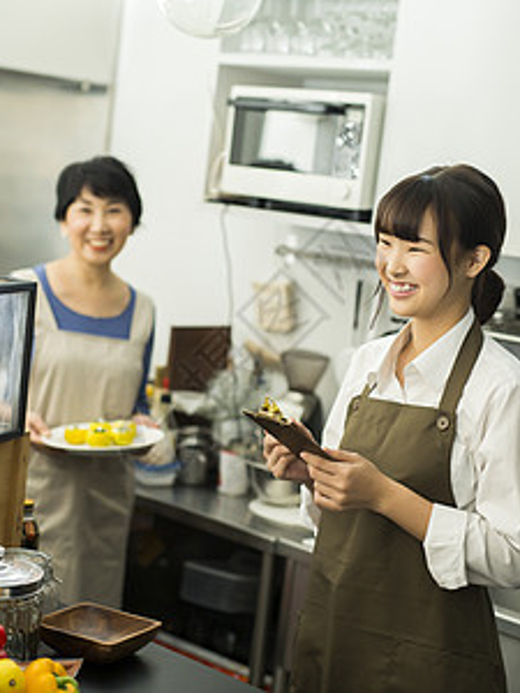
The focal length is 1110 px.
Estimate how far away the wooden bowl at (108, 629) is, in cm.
187.0
